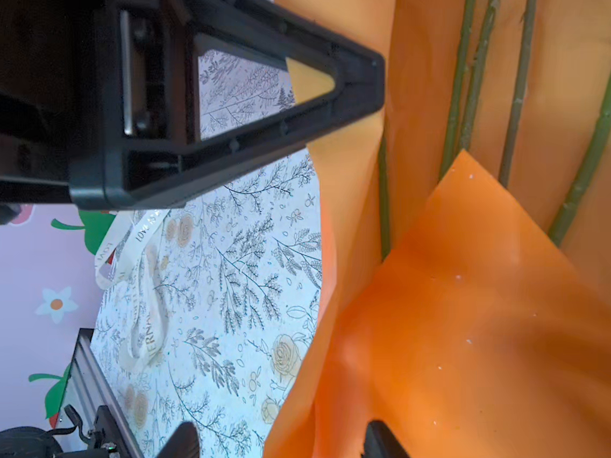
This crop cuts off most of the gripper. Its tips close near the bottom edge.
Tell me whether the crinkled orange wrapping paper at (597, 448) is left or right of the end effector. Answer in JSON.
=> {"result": "right"}
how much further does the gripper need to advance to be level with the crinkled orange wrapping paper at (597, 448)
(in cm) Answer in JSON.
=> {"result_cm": 2}
